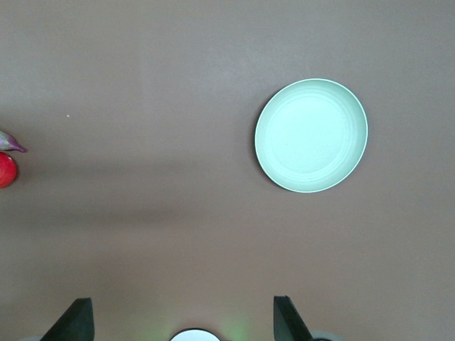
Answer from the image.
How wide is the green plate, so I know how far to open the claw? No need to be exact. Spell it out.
twenty-three centimetres
